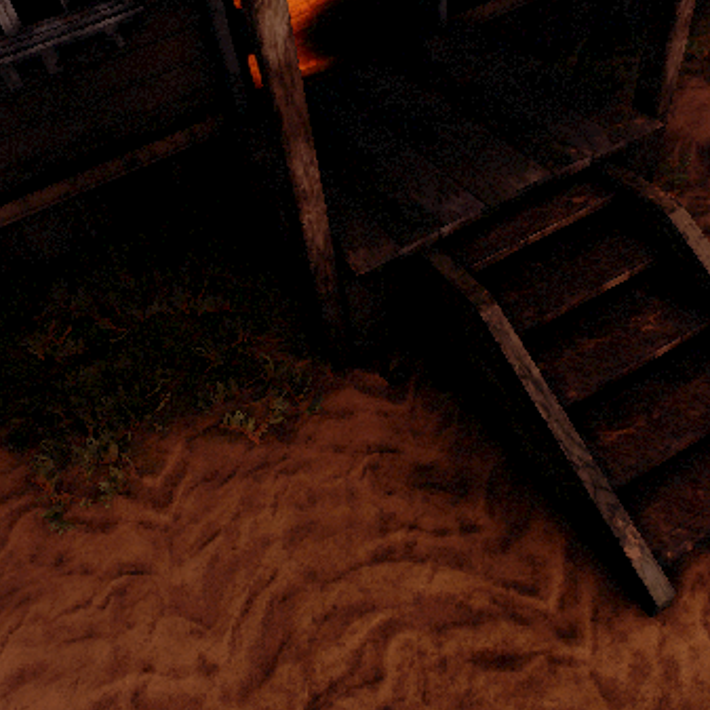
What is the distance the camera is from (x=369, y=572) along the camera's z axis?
11.1 ft

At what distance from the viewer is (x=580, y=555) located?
11.4ft

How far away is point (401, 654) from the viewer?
3.21 meters

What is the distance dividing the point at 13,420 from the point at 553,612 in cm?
306

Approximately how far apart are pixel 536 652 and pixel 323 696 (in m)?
0.95

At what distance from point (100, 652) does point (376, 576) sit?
132 centimetres

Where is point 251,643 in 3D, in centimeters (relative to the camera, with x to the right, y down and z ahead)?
(-50, 130, 320)

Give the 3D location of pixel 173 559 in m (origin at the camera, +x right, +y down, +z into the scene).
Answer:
(-0.91, 0.99, 3.36)

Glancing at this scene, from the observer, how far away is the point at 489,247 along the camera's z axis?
11.8 ft

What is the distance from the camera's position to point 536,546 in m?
3.49

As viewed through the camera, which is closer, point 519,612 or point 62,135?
point 519,612

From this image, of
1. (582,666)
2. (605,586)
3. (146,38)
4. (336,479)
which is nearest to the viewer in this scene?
(582,666)

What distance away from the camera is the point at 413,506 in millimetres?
3596

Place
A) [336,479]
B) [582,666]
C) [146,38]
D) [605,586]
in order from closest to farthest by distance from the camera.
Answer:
[582,666]
[605,586]
[336,479]
[146,38]

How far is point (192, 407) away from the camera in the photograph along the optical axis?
386 cm

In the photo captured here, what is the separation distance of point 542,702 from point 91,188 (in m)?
3.81

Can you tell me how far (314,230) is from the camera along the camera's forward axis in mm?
3210

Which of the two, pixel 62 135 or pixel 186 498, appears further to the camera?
pixel 62 135

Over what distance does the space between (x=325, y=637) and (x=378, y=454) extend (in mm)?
957

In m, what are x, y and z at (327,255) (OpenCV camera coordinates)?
(-0.16, -0.51, 3.37)

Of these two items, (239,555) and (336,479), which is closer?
(239,555)

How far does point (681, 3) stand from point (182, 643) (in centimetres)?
398

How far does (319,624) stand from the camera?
3.25 m
